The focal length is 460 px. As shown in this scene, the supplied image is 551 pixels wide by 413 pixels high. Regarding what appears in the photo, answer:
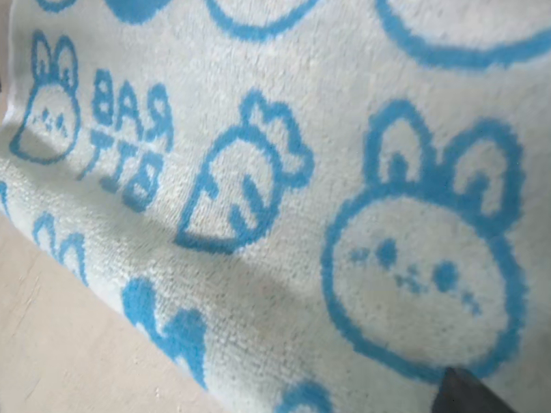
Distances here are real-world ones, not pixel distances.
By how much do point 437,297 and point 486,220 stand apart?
2.2 cm

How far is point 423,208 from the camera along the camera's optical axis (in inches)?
4.92

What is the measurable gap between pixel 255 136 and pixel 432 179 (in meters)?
0.05

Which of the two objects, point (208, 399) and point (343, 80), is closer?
point (343, 80)

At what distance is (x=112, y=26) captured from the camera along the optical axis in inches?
6.84

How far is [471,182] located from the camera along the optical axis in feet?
0.39

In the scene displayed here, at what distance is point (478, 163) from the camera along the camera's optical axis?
116mm

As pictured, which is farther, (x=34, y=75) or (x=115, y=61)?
(x=34, y=75)

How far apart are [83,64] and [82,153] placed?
0.122 ft

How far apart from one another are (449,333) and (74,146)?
0.530 ft

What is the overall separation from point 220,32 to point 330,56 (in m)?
0.04

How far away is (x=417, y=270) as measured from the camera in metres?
0.13

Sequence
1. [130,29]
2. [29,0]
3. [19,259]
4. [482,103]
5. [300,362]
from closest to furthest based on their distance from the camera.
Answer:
[482,103], [300,362], [130,29], [29,0], [19,259]

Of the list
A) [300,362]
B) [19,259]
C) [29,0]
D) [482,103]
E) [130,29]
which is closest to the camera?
[482,103]

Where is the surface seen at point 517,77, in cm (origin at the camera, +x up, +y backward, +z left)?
(2.8, -10.8, -5.3)

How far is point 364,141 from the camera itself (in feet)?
0.42

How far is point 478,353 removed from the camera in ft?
0.40

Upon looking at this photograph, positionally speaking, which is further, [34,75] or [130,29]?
[34,75]

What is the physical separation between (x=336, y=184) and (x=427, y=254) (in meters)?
0.03

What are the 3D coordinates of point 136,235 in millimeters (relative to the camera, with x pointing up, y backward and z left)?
(-9, -164, 51)

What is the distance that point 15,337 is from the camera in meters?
0.26

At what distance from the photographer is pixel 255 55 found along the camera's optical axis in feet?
0.46

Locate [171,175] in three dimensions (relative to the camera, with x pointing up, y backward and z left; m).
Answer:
(0.011, -0.169, 0.040)
